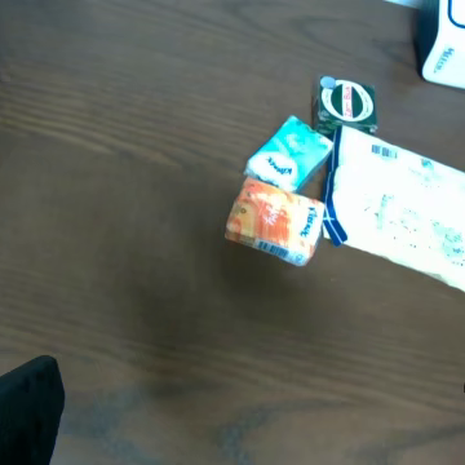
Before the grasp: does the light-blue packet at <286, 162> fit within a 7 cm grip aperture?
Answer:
Yes.
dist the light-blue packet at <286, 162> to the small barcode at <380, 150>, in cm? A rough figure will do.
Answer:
About 9 cm.
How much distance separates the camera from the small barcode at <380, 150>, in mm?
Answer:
About 383 mm.
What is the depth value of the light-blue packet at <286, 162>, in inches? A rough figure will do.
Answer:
About 15 in.
